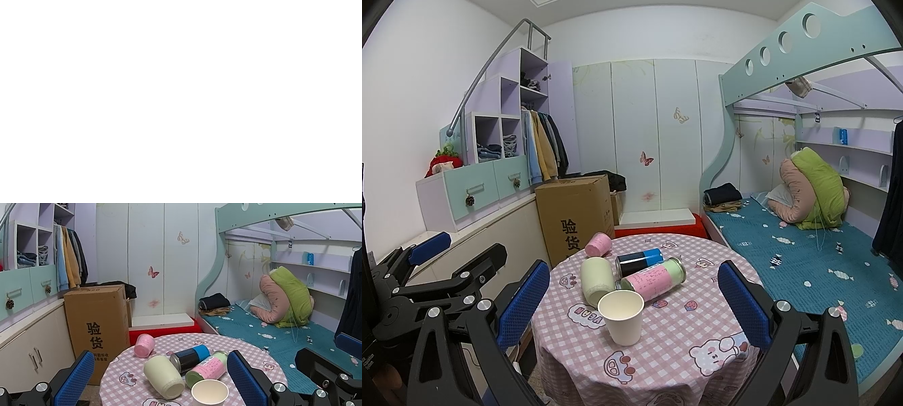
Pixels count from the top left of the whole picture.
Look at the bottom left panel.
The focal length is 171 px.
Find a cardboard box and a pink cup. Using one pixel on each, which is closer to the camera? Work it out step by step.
Cardboard box: pixel (96, 330), depth: about 119.5 cm
Pink cup: pixel (144, 345), depth: about 56.0 cm
Compare the depths: 56.0 < 119.5
Closer: pink cup
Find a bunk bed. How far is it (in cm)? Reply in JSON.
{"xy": [285, 336], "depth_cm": 115.7}
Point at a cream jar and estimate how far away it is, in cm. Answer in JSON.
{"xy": [164, 379], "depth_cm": 36.8}
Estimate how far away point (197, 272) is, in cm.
192.7
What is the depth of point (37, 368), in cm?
69.7
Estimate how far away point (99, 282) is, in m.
1.805
